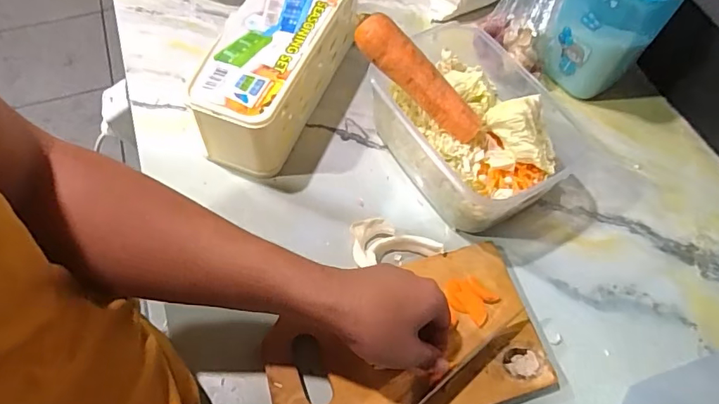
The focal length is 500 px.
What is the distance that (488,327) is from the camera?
437mm

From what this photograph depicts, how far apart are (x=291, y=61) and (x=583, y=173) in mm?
323

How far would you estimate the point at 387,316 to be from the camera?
352 mm

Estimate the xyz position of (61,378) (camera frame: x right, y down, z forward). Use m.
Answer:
(-0.149, 0.088, 0.242)

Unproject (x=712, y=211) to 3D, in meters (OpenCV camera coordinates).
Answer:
(0.356, 0.009, 0.527)

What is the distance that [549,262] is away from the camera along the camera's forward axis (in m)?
0.488

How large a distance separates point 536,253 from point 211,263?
314 mm

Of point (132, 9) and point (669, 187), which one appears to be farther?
point (132, 9)

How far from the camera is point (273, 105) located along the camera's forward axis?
0.450m

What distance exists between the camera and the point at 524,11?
1.850 feet

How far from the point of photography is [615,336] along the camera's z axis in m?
0.458

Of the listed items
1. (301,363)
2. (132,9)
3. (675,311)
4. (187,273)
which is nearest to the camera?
(187,273)

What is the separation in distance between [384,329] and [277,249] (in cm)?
9.4

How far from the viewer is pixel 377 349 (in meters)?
0.355

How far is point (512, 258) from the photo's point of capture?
48.7 cm

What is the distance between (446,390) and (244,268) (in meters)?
0.194

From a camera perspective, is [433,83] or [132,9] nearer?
[433,83]

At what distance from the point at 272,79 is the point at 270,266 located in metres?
0.205

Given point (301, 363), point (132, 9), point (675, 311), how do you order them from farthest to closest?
point (132, 9), point (675, 311), point (301, 363)

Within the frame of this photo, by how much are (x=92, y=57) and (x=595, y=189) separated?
1.820 metres

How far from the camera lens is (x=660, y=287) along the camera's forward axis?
1.585ft

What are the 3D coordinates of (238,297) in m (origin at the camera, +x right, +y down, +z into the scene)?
(-0.085, 0.066, 0.344)

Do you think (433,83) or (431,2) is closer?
(433,83)
